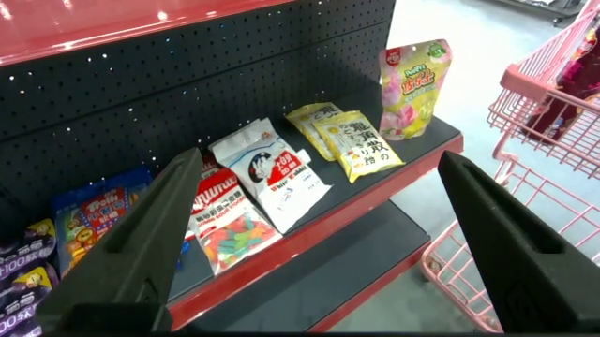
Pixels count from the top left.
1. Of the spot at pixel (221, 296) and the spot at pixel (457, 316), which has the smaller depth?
the spot at pixel (221, 296)
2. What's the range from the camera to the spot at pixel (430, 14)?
109.5 inches
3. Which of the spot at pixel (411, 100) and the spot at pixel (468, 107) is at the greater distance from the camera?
the spot at pixel (468, 107)
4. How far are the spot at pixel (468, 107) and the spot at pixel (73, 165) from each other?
73.5 inches
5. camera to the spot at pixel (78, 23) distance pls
7.5 inches
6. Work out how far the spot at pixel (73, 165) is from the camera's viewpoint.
21.3 inches
